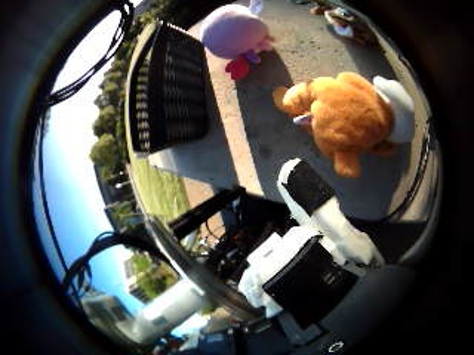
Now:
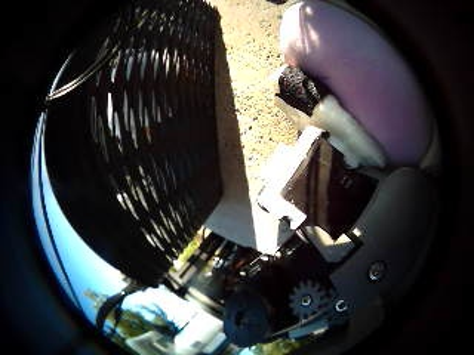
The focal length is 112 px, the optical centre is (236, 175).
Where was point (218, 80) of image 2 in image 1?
[204, 71]
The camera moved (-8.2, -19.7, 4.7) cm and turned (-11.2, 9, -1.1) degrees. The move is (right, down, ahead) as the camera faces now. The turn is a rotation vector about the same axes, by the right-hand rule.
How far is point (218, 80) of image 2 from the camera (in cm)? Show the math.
Match in image 1: (204, 71)
Lens distortion: too large to triangulate
Depth ≈ 9.1 cm
